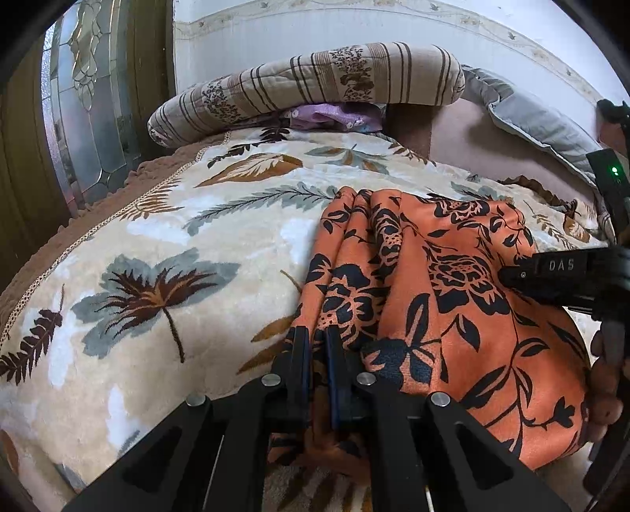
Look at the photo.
From where the picture was taken, pixel <305, 288> is about 14.5 centimeters away.
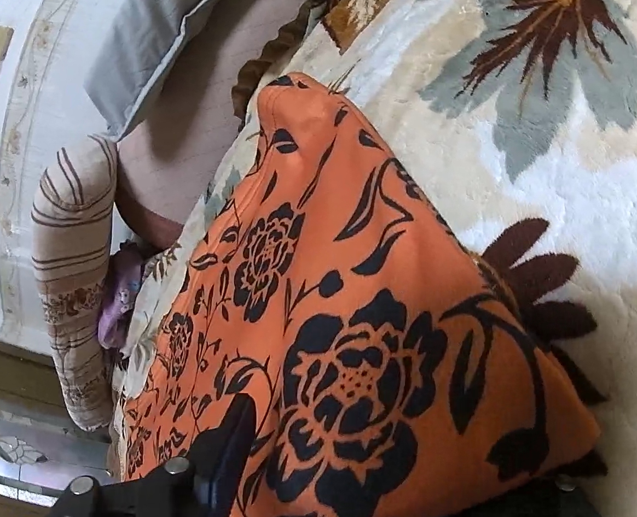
From where the picture was taken, pixel <416, 492> is about 6.2 centimeters away.
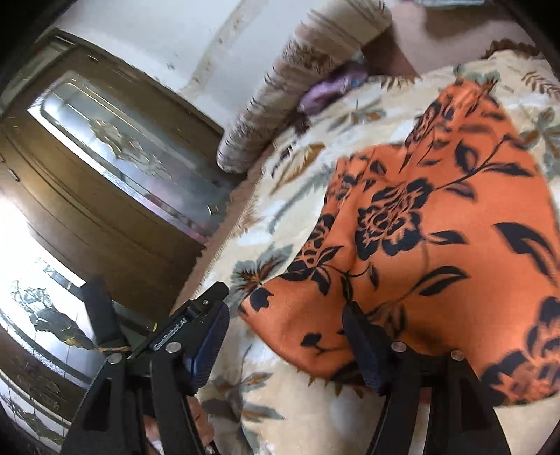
From where the picture was taken, pixel <371, 326> is about 8.9 centimeters away.
